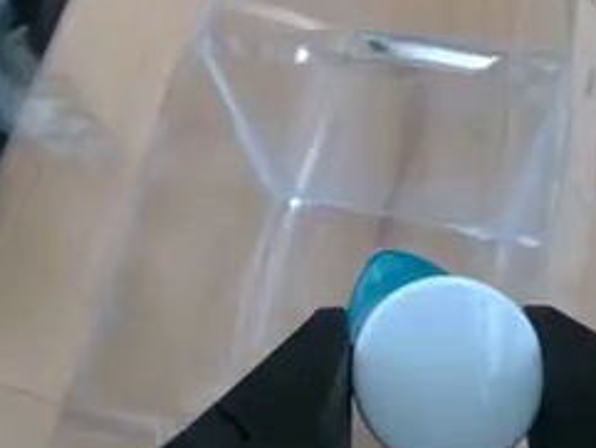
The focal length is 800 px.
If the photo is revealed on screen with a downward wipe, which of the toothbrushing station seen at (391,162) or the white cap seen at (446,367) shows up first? the toothbrushing station
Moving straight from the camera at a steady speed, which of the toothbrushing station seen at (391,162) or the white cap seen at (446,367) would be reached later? the toothbrushing station
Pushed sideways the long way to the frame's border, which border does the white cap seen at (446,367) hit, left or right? left
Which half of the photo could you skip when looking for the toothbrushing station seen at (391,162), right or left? left
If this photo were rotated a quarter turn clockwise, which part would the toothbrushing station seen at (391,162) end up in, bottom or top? bottom
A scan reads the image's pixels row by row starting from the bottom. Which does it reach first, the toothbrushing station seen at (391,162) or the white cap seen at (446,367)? the white cap
